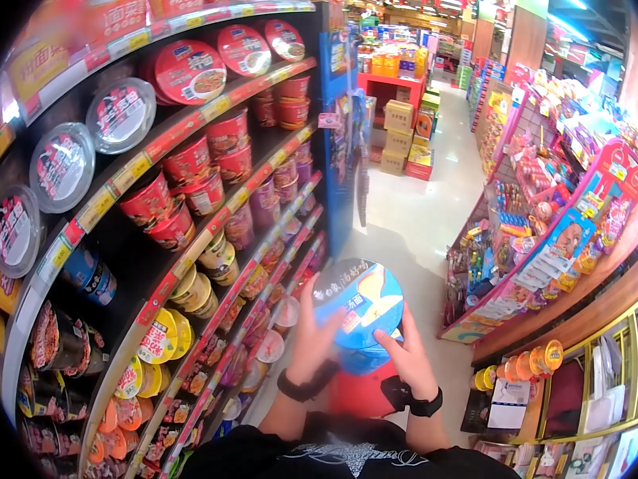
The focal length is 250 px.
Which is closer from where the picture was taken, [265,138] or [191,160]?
[191,160]

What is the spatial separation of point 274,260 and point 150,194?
2.348 feet

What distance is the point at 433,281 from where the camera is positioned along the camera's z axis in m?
1.507

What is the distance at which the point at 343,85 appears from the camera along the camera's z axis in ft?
2.839

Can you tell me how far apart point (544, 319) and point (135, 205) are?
1.480 m

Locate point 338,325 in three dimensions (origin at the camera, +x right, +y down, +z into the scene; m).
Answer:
(0.027, 0.120, 0.328)

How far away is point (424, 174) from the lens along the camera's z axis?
2.294 metres

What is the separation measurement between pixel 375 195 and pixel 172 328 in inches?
77.46

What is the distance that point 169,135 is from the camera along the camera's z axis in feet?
1.262

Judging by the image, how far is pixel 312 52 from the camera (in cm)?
69.5

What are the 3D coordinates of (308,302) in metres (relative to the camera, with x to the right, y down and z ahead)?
(-0.016, 0.090, 0.342)

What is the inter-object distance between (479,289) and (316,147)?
3.377 feet

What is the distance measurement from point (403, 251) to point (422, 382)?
159.8cm

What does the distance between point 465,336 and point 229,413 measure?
140.2 cm

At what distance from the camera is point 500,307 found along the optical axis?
795 millimetres

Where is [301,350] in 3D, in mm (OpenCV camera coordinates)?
(-25, 149, 306)

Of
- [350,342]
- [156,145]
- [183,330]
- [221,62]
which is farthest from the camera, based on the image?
[183,330]

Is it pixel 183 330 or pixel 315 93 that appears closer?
pixel 183 330

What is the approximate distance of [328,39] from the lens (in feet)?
2.156

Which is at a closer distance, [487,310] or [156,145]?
[156,145]

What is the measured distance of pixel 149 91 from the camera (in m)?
0.309

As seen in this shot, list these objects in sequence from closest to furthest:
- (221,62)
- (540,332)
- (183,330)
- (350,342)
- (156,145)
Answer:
(350,342), (156,145), (221,62), (183,330), (540,332)

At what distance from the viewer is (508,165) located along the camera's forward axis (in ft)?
3.276
